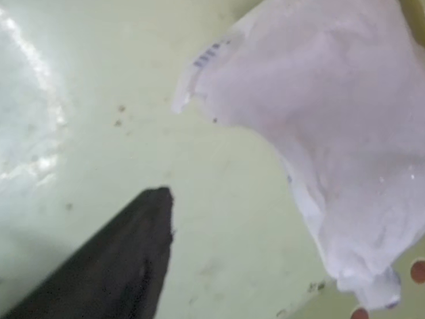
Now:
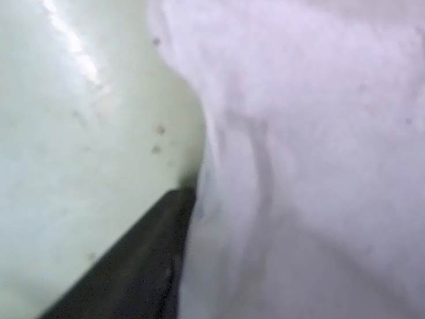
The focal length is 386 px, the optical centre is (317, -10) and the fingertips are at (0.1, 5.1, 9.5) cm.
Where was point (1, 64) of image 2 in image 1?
out of view
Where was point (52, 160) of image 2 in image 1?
[40, 136]
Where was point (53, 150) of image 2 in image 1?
[40, 128]
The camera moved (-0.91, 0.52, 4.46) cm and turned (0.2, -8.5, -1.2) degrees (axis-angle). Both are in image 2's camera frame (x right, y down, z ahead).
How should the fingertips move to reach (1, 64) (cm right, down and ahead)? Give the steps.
Match in image 1: out of view, so can't triangulate
Depth by eye ≈ 8.1 cm
Right of the camera ≈ -6.7 cm
Down from the camera ≈ 1.4 cm
Offset = (right, down, depth) − fingertips = (-6.7, 1.4, 8.1) − (0.1, 5.1, 9.5) = (-6.8, -3.7, -1.4) cm
Would closing now pinch that exact spot? no
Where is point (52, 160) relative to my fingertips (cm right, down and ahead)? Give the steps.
Match in image 1: (40, 136)
Lens distortion: small
Without the rotation = (40, 136) rotated by (-0.2, 8.5, 1.2) degrees = (116, 120)
Shift in x = 116 − 52 = 64 px
Pixels from centre = 116 − 317 = -201 px
Depth = (focal length × move right − pixels from centre × move ahead) / shift = (386 × (-0.91) − (-201) × 4.46) / 64 = (-351.26 − (-896.46)) / 64 = 545.2 / 64 = 8.5 cm
Right of the camera ≈ -5.9 cm
Down from the camera ≈ 3.5 cm
Offset = (right, down, depth) − fingertips = (-5.9, 3.5, 8.5) − (0.1, 5.1, 9.5) = (-6.0, -1.6, -1.0) cm
Would closing now pinch that exact spot? no
